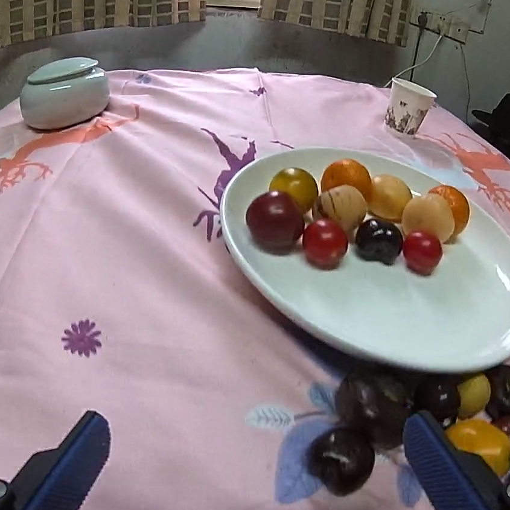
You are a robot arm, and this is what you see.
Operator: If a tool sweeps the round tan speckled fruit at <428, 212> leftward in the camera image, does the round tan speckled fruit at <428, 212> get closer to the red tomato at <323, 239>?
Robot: Yes
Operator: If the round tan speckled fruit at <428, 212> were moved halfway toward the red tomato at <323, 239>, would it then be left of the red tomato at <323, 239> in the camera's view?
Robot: No
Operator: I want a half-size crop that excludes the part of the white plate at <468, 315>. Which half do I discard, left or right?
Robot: Right
